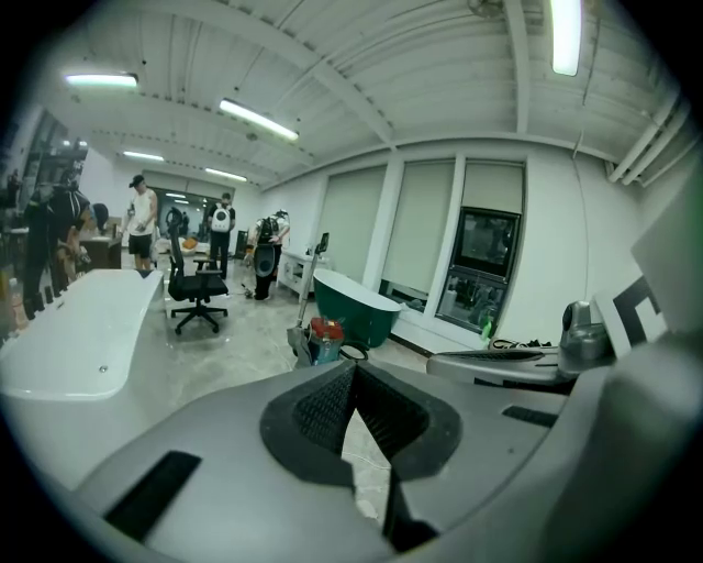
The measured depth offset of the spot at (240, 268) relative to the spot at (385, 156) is 1.68m.
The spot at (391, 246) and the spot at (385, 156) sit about 1.47m from each other.
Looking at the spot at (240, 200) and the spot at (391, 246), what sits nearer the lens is the spot at (391, 246).
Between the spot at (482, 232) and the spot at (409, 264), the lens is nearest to the spot at (482, 232).
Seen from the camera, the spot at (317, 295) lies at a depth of 2.01m.
